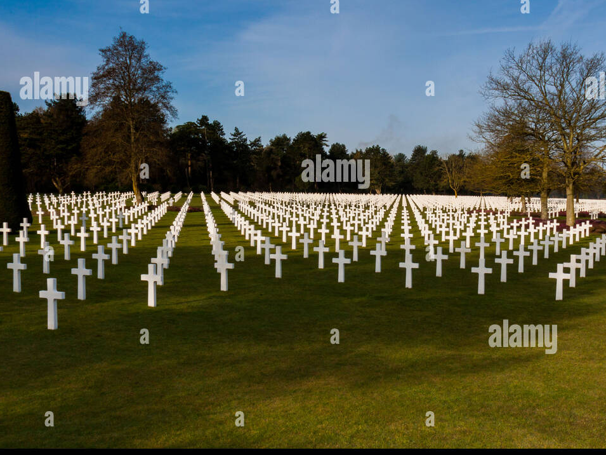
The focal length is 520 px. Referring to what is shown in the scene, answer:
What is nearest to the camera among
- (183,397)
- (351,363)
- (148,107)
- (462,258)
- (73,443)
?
(73,443)

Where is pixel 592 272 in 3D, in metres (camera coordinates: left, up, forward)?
(-7.84, -1.22, 13.70)

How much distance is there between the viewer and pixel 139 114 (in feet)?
135

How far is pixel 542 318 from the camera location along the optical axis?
8.84m

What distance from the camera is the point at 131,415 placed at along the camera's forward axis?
505 cm

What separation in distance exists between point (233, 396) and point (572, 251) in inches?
654

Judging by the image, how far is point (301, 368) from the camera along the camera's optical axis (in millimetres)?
6332

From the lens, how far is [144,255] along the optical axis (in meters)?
16.5

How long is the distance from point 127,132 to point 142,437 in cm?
3964

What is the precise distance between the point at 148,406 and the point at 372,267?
31.2ft

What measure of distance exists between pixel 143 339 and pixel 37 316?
251 cm

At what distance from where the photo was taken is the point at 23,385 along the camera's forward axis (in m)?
5.87

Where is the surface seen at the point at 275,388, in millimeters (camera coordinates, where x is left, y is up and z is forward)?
(283, -1712, 5685)

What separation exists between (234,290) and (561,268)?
21.7 feet

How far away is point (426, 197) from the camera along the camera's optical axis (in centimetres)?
6189

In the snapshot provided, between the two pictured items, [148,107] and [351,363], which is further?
[148,107]

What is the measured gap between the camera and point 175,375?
6.07m

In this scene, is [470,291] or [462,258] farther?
[462,258]

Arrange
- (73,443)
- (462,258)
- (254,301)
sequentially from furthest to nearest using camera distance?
(462,258)
(254,301)
(73,443)

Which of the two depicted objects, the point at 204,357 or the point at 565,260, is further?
the point at 565,260

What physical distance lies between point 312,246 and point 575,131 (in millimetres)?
18551

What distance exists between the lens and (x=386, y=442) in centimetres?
445

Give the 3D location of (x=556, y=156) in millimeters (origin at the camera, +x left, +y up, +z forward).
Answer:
(-14533, 4037, 28831)
